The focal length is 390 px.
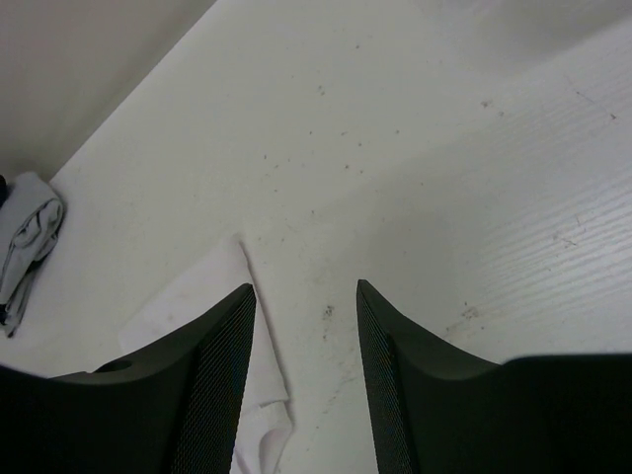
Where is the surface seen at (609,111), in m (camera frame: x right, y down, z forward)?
(0.153, -0.068, 0.201)

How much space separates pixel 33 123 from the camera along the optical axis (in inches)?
24.96

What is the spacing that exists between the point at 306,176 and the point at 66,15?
42.7 centimetres

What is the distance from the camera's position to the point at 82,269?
533 mm

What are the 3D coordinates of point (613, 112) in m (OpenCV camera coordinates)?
(0.154, -0.067, 0.199)

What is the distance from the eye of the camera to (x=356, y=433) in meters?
0.24

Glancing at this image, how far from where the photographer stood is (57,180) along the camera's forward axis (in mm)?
682

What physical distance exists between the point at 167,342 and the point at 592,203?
0.21 m

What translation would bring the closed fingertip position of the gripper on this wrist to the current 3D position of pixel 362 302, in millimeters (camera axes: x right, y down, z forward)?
(20, 2, -19)

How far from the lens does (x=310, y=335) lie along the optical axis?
0.28m

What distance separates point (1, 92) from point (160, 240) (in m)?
0.40

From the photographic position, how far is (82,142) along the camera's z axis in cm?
69.0

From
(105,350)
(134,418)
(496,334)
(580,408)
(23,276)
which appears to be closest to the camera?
(580,408)

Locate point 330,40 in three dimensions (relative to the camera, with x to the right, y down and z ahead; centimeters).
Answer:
(1.1, -17.6, 34.1)

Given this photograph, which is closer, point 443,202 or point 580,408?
point 580,408

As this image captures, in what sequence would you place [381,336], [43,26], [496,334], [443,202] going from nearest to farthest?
[381,336]
[496,334]
[443,202]
[43,26]

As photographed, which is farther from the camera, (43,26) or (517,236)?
(43,26)

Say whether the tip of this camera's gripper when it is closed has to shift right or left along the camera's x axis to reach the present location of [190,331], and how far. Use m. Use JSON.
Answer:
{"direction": "left", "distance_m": 0.027}

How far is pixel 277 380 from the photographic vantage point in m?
0.29

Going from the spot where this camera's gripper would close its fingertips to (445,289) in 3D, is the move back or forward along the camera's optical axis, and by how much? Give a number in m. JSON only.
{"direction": "forward", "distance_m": 0.081}

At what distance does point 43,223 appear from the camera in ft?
1.94

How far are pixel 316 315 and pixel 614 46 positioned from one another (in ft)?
0.78

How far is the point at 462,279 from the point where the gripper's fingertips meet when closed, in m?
0.12

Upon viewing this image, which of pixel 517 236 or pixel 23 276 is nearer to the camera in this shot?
pixel 517 236

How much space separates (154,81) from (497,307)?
0.53 metres

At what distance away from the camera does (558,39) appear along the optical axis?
0.23 metres

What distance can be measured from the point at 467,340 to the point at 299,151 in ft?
0.66
